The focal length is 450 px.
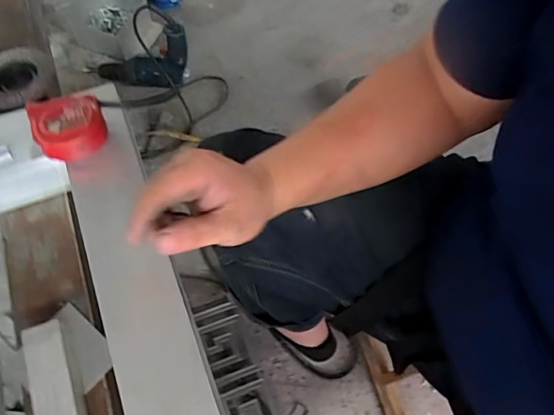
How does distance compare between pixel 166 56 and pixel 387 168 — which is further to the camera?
pixel 166 56

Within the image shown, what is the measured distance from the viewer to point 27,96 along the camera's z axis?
543 mm

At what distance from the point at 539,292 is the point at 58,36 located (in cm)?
131.5

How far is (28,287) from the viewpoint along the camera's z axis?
0.46 metres

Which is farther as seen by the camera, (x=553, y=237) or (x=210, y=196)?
(x=210, y=196)

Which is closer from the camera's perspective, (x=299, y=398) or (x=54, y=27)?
(x=299, y=398)

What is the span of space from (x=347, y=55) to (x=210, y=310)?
2.778 ft

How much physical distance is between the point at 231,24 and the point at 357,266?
954 mm

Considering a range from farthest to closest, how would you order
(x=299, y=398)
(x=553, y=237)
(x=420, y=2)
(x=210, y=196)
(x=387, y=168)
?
(x=420, y=2)
(x=299, y=398)
(x=387, y=168)
(x=210, y=196)
(x=553, y=237)

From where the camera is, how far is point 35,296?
451 millimetres

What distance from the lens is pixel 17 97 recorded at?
543mm

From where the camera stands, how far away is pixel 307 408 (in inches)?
32.01

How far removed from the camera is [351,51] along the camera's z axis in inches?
52.31

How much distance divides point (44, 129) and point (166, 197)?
178 mm

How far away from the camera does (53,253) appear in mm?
467

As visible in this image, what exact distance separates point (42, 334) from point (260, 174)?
0.813 feet

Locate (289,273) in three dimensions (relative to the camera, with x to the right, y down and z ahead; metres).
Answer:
(0.013, 0.075, 0.510)

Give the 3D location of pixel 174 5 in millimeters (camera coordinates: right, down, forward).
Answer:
(-295, -578, 1294)

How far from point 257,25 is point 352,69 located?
300 millimetres

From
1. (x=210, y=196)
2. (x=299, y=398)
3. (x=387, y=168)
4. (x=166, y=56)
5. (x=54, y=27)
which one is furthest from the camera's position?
(x=54, y=27)

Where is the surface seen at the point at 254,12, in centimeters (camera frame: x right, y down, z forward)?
(-6.5, -54.0, 126.7)

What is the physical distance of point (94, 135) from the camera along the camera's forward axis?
1.387 ft

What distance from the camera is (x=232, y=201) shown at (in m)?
0.34
